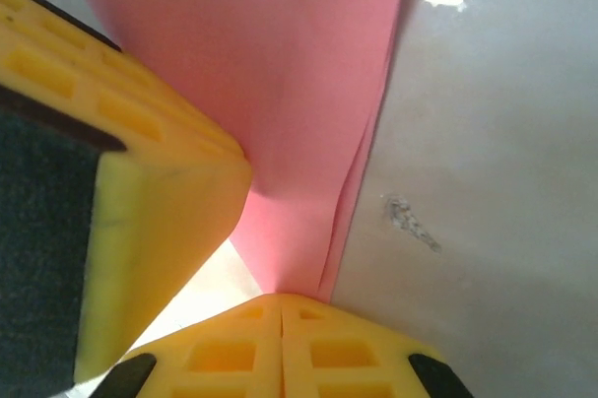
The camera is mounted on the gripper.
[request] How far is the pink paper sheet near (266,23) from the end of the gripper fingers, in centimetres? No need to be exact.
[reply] The pink paper sheet near (266,23) is 7 centimetres away.
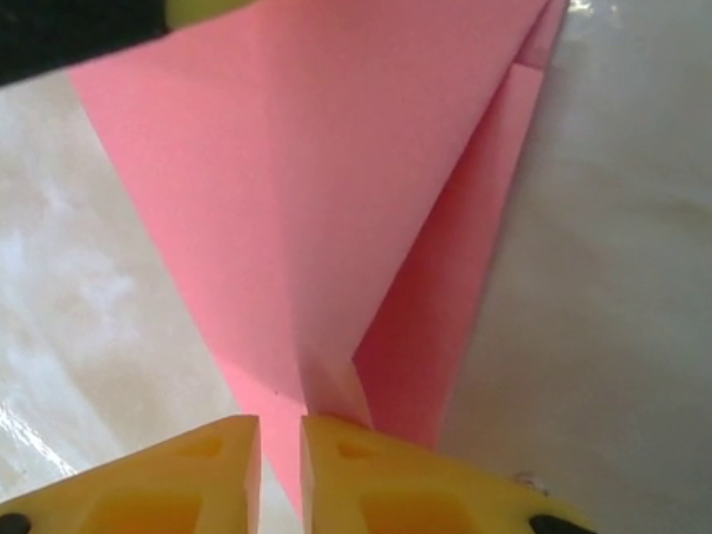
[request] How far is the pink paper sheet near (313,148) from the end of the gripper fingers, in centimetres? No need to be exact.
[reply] The pink paper sheet near (313,148) is 4 centimetres away.
